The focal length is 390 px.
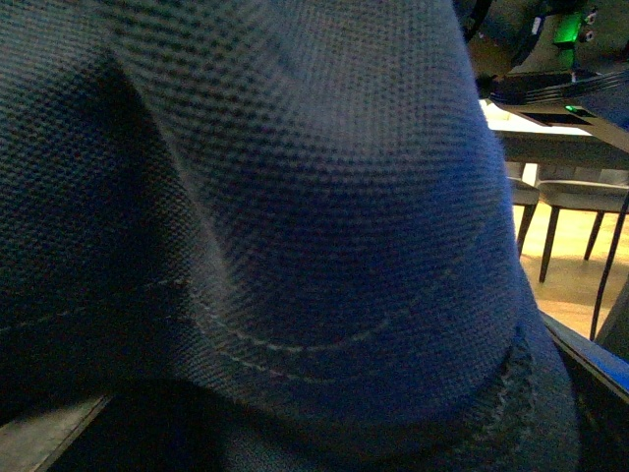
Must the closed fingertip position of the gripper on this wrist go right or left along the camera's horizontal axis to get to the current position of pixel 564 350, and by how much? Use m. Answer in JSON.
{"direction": "right", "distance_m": 0.041}

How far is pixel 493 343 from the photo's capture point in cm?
6.2

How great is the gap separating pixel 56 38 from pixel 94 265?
0.033m

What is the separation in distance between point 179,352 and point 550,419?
0.064 metres

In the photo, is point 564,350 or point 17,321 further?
point 564,350

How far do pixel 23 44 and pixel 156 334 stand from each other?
0.154 ft

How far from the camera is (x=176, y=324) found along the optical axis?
2.59 inches

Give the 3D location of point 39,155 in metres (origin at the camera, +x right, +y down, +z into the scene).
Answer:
(-0.039, -0.012, 0.055)

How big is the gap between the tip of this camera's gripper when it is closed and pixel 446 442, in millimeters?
42

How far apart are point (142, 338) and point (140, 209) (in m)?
0.022

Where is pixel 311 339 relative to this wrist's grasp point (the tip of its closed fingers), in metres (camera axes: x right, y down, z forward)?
(-0.011, -0.004, -0.043)

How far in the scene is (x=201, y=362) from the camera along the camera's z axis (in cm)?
6.5

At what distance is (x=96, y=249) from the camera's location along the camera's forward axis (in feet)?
0.197

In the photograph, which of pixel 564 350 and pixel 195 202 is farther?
pixel 564 350

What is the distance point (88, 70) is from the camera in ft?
0.180

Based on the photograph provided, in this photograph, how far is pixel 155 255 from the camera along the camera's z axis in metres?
0.063

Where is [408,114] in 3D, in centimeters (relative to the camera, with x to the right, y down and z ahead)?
(1.4, -1.9, 5.8)

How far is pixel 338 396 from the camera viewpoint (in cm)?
6.1

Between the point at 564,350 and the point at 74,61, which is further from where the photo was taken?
the point at 564,350

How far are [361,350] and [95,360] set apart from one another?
44mm

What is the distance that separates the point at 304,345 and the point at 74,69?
52mm

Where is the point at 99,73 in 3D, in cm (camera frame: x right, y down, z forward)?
(-3.1, -2.4, 5.5)

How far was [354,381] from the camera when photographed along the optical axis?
0.197 ft

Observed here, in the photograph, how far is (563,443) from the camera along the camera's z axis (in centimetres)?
6.7
